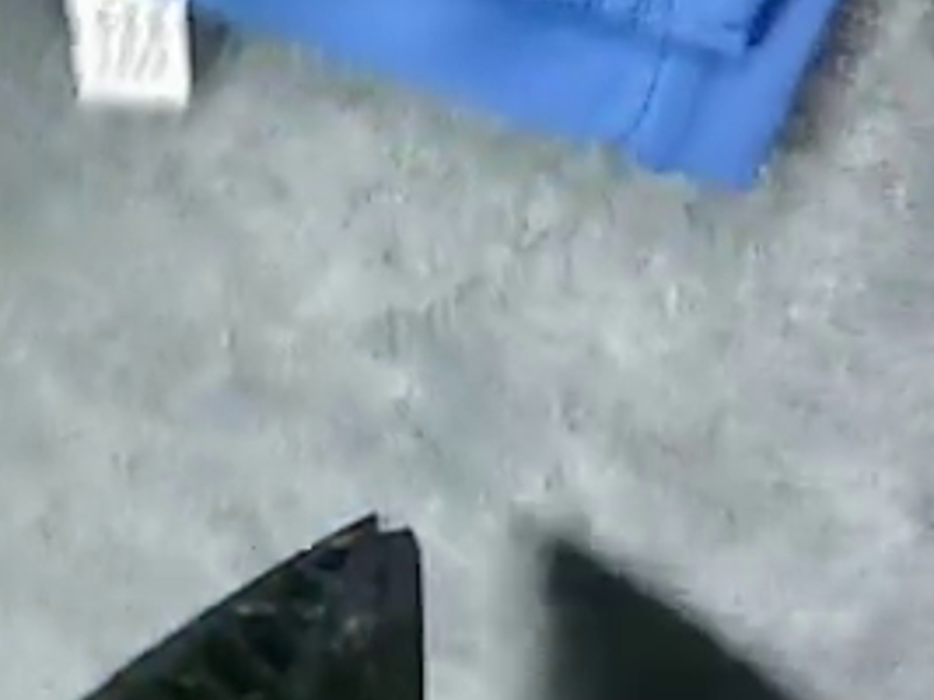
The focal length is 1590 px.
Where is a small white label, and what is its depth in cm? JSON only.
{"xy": [127, 15], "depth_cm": 20.0}
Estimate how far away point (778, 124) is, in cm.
19.5
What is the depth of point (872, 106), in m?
0.205
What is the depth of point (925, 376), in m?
0.216
